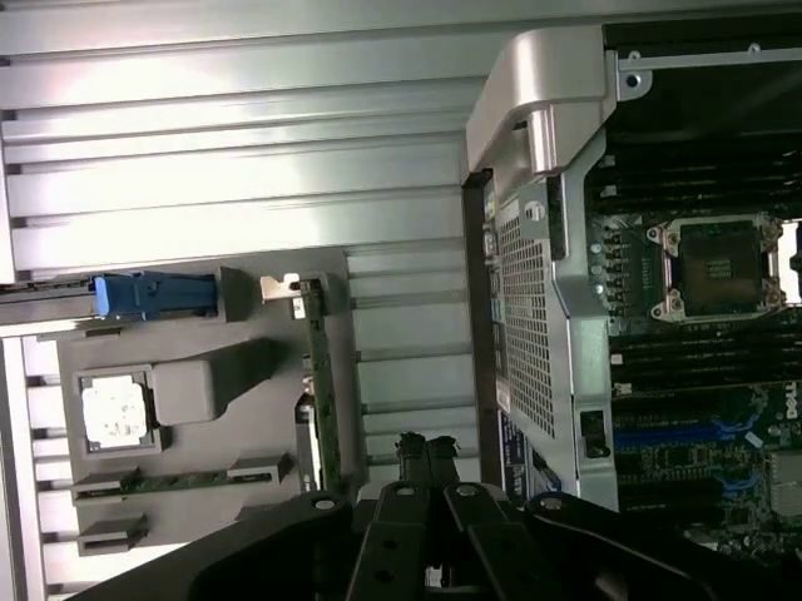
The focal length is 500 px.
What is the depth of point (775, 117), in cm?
31.3
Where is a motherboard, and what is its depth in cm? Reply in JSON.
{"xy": [694, 228], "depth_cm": 35.0}
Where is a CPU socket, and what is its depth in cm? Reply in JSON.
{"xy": [719, 259], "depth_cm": 35.1}
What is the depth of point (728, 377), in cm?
35.2
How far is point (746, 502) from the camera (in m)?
0.357
